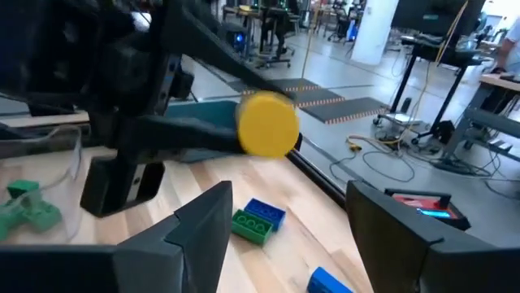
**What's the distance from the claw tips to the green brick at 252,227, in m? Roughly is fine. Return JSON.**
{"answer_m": 0.32}

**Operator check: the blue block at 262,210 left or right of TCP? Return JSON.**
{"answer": "left"}

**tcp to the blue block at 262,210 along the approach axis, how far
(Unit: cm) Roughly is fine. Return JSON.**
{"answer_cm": 28}

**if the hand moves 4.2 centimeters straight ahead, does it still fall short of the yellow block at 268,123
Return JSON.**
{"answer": false}

